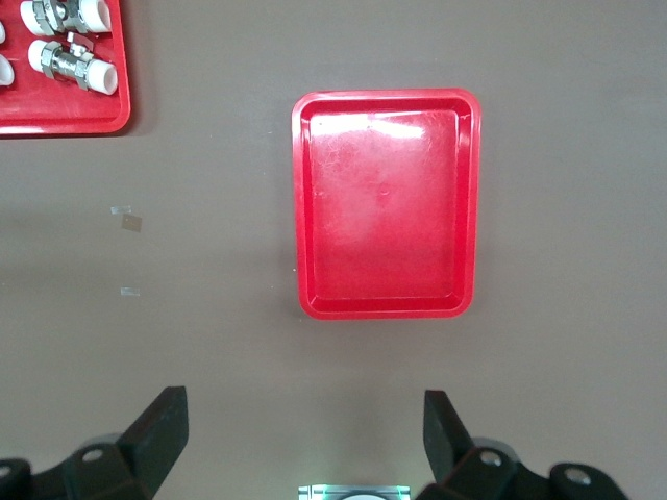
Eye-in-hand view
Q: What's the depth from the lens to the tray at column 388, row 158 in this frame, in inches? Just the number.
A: 23.5
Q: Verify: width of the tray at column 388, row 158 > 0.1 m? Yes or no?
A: yes
